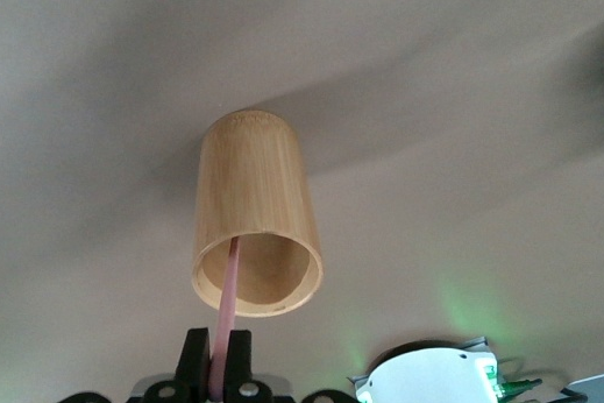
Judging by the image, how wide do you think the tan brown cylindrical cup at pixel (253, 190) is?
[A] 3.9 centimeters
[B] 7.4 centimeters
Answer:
[B]
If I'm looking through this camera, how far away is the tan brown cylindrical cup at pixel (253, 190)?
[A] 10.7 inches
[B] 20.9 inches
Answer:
[A]
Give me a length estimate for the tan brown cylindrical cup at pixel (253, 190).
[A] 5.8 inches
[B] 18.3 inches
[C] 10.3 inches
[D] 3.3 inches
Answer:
[A]
